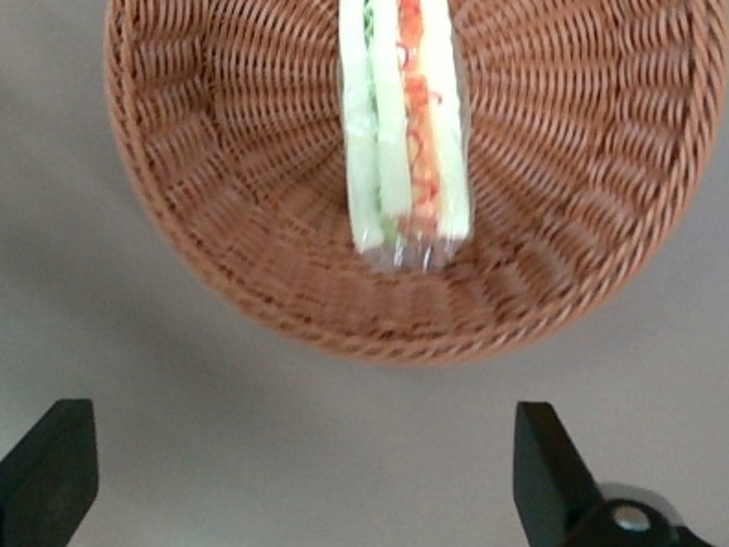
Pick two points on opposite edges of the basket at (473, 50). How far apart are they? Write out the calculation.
Actual size ≈ 29.1 cm
Opposite edges: (105, 50), (726, 50)
Apparent size = 726 - 105 = 621 px
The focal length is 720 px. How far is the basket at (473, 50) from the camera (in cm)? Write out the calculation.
Depth = focal length · actual size / apparent size = 720 · 29.1 / 621 = 33.7 cm
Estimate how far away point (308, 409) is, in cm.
45.2
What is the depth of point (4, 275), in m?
0.444
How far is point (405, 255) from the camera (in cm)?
29.0
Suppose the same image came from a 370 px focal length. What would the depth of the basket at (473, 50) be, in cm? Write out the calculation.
Depth = focal length · actual size / apparent size = 370 · 29.1 / 621 = 17.3 cm
